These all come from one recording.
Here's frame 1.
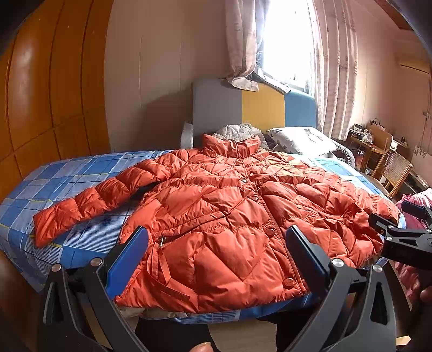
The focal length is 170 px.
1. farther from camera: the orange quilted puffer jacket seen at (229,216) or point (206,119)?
My answer is point (206,119).
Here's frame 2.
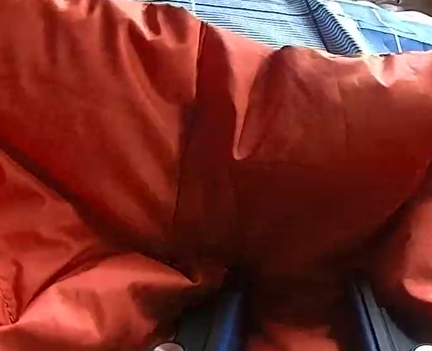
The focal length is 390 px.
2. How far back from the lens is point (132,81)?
Roughly 3.5 inches.
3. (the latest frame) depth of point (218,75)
Looks like 3.5 inches.
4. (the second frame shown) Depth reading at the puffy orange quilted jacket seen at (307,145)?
Its depth is about 3.4 inches.
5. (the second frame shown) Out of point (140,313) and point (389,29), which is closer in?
Point (140,313) is closest.
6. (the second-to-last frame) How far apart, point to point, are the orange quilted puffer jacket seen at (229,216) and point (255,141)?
Roughly 16.2 inches in a straight line.
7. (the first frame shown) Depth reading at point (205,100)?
Roughly 44.7 inches.
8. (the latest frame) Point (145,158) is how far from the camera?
I'd say 3.6 inches.
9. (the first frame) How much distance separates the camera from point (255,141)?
24.5 inches from the camera.
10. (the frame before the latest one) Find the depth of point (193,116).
The camera is 45.7 inches from point (193,116).
